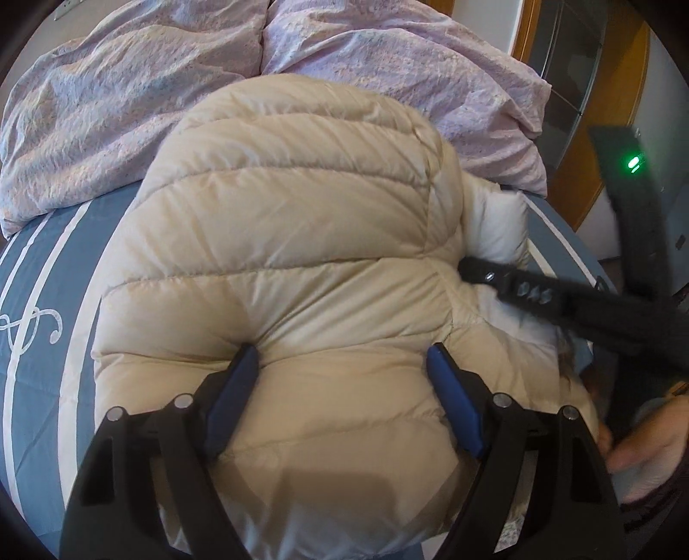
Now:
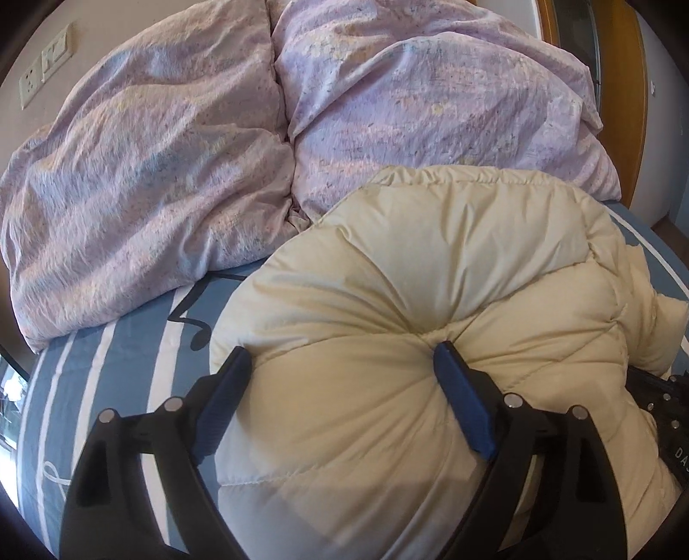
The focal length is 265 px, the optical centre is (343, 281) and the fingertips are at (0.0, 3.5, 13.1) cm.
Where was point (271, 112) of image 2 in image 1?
[250, 64]
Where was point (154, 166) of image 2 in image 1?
[158, 85]
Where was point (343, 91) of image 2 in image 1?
[301, 58]
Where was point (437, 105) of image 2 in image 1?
[366, 77]
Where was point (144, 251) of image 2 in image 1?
[132, 144]
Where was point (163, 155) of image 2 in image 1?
[167, 79]
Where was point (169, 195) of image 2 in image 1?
[161, 108]
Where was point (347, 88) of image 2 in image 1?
[304, 57]
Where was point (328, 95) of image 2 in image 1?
[290, 59]
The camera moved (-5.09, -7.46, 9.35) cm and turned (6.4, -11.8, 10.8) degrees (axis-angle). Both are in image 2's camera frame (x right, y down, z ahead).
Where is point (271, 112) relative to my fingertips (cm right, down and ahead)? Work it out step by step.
Match in image 1: (250, 64)
Lens distortion: too large to triangulate
Depth ≈ 24.4 cm
Right of the camera ≈ -8.0 cm
Down from the camera ≈ -18.8 cm
From the fingertips = (right, down, depth) - fingertips = (-8.0, -18.8, 24.4) - (0.0, 3.5, 13.1) = (-8.0, -22.3, 11.3) cm
Would closing now pinch that exact spot? no
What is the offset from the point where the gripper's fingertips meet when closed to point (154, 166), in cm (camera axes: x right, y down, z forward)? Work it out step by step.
Match in image 1: (158, 85)
Lens distortion: too large to triangulate
Depth ≈ 19.7 cm
Right of the camera ≈ -18.8 cm
Down from the camera ≈ -11.4 cm
From the fingertips = (right, down, depth) - fingertips = (-18.8, -11.4, 19.7) - (0.0, 3.5, 13.1) = (-18.8, -14.9, 6.6) cm
Would closing now pinch that exact spot? no
